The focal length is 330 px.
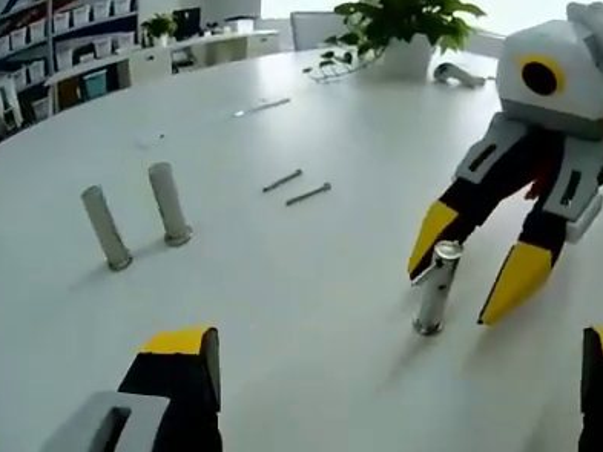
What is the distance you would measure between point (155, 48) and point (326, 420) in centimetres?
304.0

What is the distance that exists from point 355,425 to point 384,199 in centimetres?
21.2

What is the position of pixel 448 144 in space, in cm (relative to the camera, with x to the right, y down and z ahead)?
(20.0, -11.2, 40.2)

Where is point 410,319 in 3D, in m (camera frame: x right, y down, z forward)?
(0.065, 0.060, 0.190)

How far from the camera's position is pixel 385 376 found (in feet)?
0.53

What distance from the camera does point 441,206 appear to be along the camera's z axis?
18.4 centimetres

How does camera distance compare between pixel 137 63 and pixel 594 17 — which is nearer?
pixel 594 17

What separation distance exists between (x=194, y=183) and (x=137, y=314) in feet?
0.58

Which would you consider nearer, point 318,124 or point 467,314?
point 467,314

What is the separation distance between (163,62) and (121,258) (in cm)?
281.7

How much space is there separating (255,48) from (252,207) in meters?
3.16

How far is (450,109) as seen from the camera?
54.4cm

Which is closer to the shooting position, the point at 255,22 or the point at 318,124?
the point at 318,124

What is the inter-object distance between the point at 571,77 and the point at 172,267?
0.29m

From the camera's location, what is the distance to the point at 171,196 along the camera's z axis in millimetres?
240

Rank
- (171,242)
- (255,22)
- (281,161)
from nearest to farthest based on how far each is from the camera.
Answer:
(171,242), (281,161), (255,22)

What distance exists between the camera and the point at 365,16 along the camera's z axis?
2.381ft

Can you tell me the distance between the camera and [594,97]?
10.8 cm

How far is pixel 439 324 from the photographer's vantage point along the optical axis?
0.17 meters

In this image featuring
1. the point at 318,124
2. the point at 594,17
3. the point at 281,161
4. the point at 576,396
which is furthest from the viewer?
the point at 318,124

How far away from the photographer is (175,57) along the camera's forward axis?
3.67 m

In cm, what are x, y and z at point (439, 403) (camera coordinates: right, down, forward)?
(6.5, 9.6, 14.1)

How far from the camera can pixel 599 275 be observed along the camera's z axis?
0.18 metres
